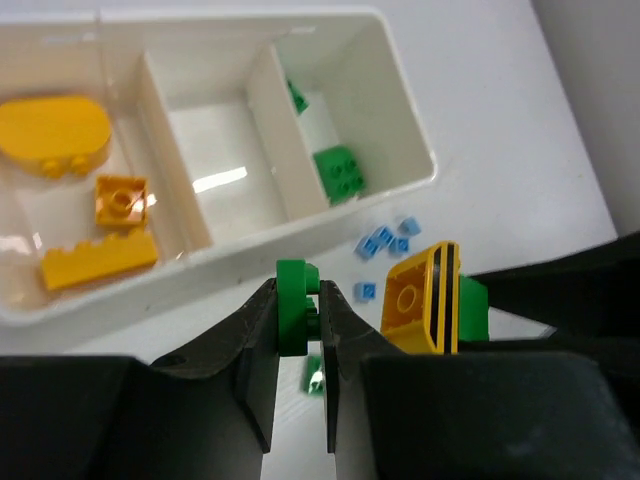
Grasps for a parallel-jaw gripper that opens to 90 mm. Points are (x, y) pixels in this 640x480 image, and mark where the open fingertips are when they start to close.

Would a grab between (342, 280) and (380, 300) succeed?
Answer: No

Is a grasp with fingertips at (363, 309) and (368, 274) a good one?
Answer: Yes

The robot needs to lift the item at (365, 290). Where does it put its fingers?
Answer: [[361, 315], [363, 267]]

